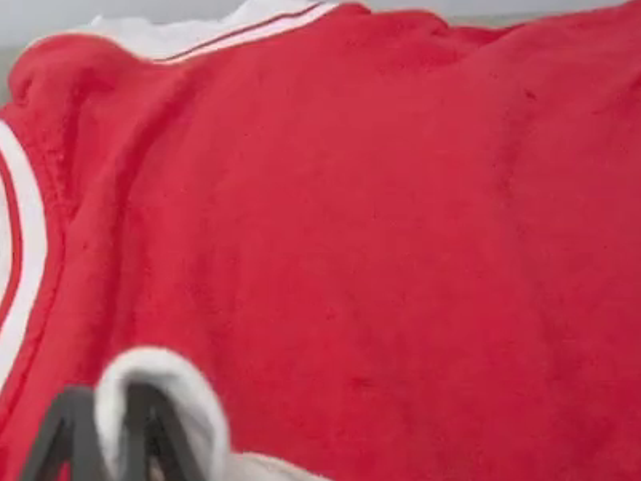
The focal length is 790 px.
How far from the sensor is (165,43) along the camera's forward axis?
0.381 metres

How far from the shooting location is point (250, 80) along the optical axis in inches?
13.56

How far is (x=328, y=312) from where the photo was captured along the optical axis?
23.6 cm

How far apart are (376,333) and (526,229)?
7.0 centimetres

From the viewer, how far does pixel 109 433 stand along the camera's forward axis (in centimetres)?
8.8

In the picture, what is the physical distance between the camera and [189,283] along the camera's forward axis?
235 millimetres

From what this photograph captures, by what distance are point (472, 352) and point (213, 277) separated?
0.251 ft

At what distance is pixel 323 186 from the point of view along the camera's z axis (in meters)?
0.286

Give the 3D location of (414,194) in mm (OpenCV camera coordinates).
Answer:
(31, -15, 286)

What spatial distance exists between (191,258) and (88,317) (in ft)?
0.140

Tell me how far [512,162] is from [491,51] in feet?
0.278

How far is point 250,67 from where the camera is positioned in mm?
354

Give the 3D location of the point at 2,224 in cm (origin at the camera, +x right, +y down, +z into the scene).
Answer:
(-10.4, -0.6, 25.0)

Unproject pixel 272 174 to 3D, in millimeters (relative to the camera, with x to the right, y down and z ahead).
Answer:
(-17, -23, 288)

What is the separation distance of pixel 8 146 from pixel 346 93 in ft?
0.457

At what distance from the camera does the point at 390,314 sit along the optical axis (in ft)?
0.785

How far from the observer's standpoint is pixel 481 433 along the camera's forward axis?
0.688ft
